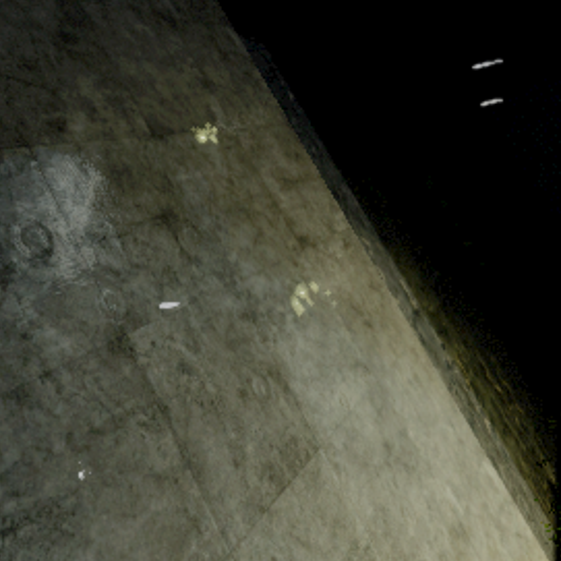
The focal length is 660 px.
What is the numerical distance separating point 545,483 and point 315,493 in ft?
21.5

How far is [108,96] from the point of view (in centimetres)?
457

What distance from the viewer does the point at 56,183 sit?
3775mm

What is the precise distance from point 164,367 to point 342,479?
1.66 meters

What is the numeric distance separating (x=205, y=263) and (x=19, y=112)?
1635 mm

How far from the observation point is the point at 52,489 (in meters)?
2.99

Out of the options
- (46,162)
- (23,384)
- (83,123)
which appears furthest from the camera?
(83,123)

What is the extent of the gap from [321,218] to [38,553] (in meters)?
4.31

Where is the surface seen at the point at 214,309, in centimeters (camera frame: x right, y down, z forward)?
(-48, 17, 450)

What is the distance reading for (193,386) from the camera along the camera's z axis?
4.02 meters

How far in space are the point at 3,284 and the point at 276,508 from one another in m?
2.09

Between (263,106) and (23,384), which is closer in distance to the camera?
(23,384)

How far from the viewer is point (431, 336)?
911cm

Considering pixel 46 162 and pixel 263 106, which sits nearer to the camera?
pixel 46 162

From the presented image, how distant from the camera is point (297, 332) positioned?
522cm

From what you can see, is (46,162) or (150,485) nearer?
(150,485)

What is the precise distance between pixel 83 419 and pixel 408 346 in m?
4.08

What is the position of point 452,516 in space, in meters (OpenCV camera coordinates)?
(1.30, 1.82, 5.88)

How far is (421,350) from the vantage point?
693 centimetres

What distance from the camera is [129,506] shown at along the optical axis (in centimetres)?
330

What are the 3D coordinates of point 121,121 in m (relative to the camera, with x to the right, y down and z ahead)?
(-1.17, -1.16, 4.56)

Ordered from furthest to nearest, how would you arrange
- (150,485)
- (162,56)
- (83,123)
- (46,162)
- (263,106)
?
(263,106) → (162,56) → (83,123) → (46,162) → (150,485)

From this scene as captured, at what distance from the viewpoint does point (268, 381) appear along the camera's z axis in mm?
4643
